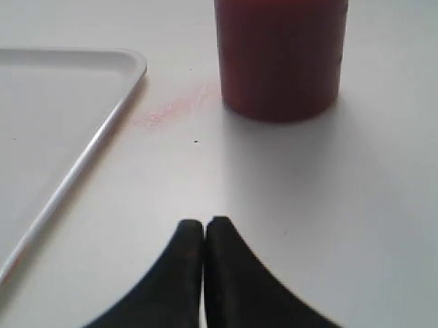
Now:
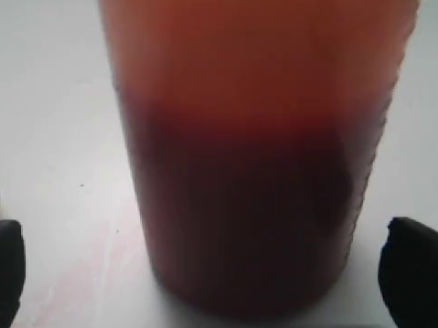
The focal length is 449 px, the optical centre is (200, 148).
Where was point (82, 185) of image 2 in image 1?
[191, 68]
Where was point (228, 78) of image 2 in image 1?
out of view
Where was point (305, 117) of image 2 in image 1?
out of view
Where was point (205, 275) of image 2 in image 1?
[247, 87]
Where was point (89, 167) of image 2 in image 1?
[195, 62]
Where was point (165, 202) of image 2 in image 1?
[231, 40]
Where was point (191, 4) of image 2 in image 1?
out of view
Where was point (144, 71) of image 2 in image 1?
out of view
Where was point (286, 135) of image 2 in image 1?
out of view
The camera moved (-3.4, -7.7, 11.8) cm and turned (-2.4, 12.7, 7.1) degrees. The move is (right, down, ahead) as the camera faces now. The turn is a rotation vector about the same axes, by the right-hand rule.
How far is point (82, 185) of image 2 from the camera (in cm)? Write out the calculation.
In image 1: (191, 68)
Lens distortion: small
With the camera's turn undone = (191, 68) rotated by (2.4, -12.7, -7.1) degrees = (77, 54)
Disparity in y = 54 − 185 = -131 px
Pixels from centre = 54 − 148 = -94 px
Depth = (focal length × move down − pixels from centre × move ahead) / disparity = (449 × (-7.7) − (-94) × 11.8) / (-131) = (-3457.3 − (-1109.2)) / (-131) = -2348.1 / (-131) = 17.9 cm
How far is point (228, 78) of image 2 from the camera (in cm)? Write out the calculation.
In image 1: out of view, so can't triangulate
Estimated depth ≈ 7.7 cm
